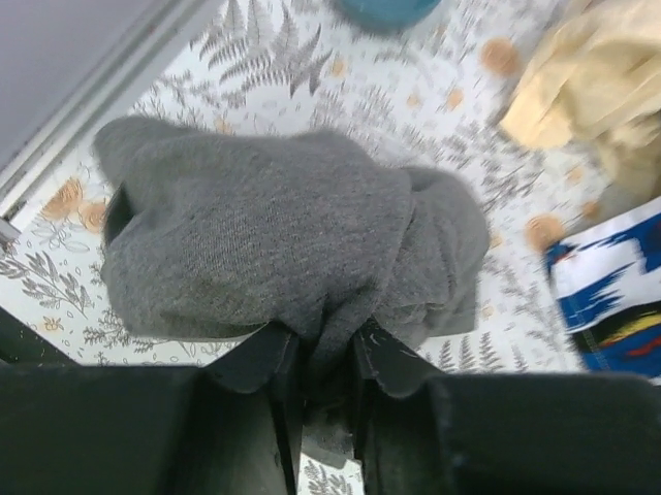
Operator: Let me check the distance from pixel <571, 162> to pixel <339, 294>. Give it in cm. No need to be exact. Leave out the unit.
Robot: 38
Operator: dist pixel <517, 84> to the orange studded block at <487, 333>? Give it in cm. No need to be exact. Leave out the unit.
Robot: Orange studded block not visible
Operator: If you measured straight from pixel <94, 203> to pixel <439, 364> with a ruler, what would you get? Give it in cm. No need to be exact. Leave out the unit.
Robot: 34
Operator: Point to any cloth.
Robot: <268, 241>
